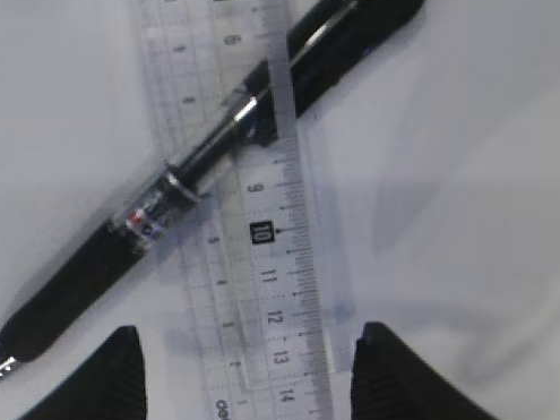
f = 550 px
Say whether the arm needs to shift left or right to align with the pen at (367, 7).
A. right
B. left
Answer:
A
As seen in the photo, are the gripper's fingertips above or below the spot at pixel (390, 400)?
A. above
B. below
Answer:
A
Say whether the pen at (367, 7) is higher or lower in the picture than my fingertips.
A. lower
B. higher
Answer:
B
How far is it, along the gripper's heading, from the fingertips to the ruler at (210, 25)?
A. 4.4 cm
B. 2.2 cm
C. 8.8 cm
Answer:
B
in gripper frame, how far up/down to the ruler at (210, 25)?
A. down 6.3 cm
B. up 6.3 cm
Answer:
B
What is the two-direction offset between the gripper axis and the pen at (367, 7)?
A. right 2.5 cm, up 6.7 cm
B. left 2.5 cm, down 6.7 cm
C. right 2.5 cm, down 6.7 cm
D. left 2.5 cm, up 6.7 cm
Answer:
A
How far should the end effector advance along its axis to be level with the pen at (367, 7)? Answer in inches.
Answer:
0.7 in
